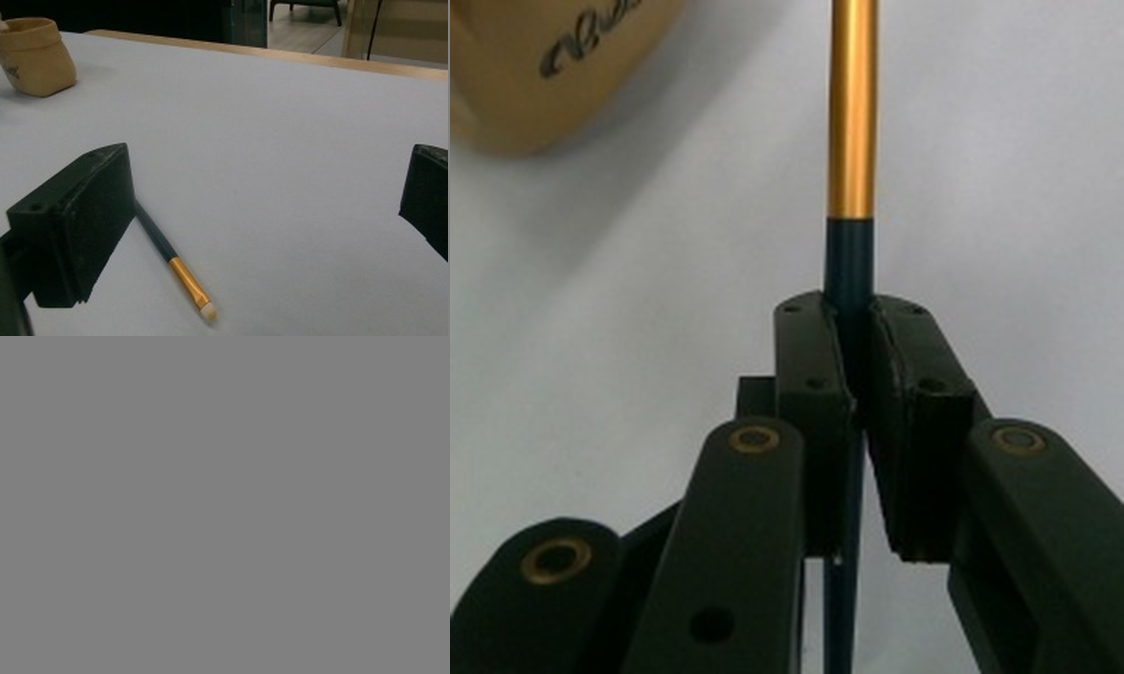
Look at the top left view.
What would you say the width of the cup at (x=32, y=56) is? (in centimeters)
Roughly 7.5 centimeters.
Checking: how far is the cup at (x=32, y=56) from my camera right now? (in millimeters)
It's roughly 350 millimeters from the lens.
